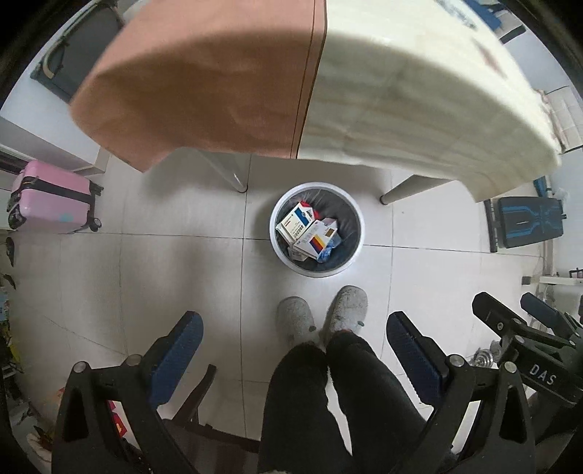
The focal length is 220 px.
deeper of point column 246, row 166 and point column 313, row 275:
point column 246, row 166
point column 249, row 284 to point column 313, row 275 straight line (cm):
33.0
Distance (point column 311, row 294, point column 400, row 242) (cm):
41.3
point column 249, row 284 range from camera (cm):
80.9
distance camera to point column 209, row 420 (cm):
78.2
